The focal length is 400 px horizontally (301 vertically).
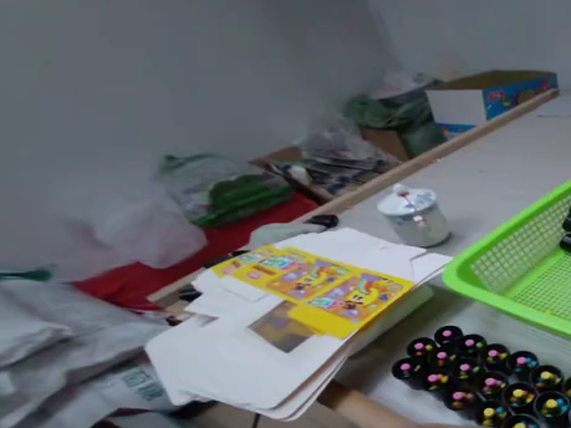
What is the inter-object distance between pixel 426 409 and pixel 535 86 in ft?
5.66

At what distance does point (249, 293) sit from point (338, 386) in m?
0.21

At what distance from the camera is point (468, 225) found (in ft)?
2.08

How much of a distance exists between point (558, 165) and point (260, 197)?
1.17 metres

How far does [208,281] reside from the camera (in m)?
0.68

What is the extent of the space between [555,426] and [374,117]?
202.9cm

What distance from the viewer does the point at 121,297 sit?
65.74 inches

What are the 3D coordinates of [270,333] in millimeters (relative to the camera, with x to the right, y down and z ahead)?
(-28, 164, 489)

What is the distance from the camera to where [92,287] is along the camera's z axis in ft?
5.76

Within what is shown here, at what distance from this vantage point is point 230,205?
1.74m

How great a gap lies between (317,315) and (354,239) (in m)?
0.20

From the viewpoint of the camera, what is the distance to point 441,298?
50.6 cm

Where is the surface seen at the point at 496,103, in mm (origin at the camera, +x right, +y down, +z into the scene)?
(714, -604, 1567)

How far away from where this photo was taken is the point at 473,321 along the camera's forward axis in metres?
0.43

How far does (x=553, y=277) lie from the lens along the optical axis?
0.42m

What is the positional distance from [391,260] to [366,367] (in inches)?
6.66

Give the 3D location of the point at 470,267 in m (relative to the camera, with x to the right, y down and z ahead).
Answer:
(0.170, 0.065, 0.426)

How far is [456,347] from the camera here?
14.50 inches
